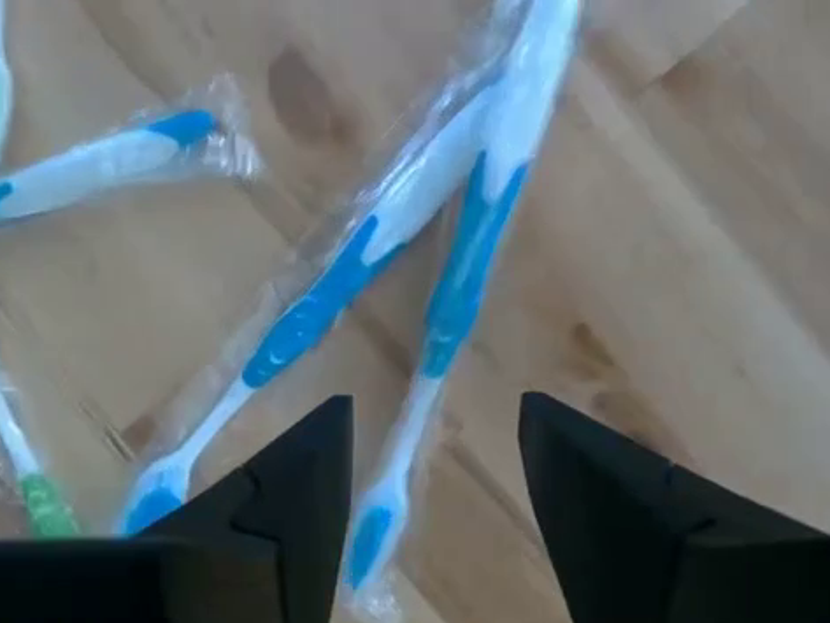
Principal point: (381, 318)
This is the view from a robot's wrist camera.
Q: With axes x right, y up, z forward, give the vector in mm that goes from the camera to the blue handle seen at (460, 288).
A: (18, 7, 152)
